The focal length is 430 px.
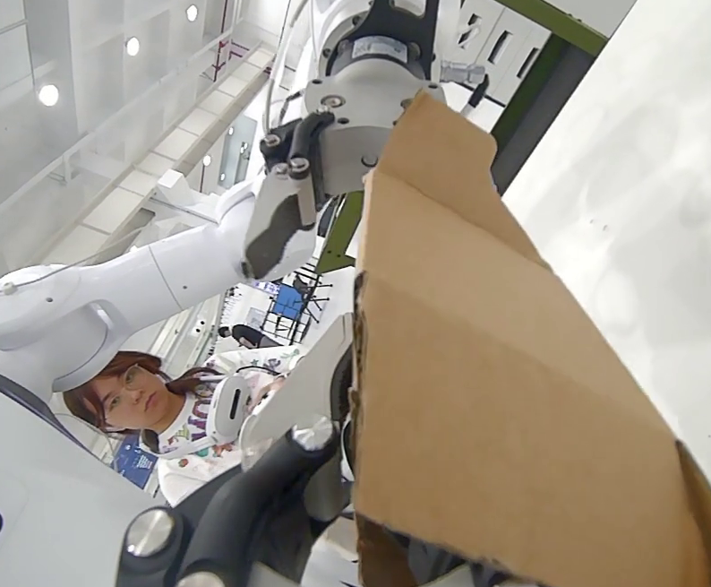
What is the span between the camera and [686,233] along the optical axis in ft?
0.85

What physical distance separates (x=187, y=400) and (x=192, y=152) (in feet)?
18.08

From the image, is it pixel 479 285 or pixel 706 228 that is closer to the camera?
pixel 479 285

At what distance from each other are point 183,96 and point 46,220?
96.80 inches

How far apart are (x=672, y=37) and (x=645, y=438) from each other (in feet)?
1.30

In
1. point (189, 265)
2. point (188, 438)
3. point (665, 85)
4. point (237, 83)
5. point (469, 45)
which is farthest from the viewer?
point (237, 83)

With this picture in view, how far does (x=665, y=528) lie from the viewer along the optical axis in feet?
0.23

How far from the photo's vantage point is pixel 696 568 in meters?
0.07

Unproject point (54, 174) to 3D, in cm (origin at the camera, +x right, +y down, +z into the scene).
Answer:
(-322.9, -129.1, 468.7)

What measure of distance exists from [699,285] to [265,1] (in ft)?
22.78

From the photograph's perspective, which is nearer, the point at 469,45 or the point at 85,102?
the point at 469,45

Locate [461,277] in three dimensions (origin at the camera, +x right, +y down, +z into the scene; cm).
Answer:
(2.5, -0.4, 10.1)

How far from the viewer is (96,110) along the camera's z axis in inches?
193.15

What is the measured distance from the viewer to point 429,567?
68 mm

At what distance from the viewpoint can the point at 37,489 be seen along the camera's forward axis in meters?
0.35

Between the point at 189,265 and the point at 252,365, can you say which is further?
the point at 252,365

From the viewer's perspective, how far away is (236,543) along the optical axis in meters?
0.07

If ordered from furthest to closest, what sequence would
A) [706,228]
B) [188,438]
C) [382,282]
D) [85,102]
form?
1. [85,102]
2. [188,438]
3. [706,228]
4. [382,282]

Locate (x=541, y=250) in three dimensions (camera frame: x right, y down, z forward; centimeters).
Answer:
(19.3, -4.7, 43.0)

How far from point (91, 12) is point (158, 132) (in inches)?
66.37

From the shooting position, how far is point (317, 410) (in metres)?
0.09

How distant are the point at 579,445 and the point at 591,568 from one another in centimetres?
2.0

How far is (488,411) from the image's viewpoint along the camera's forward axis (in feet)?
0.23
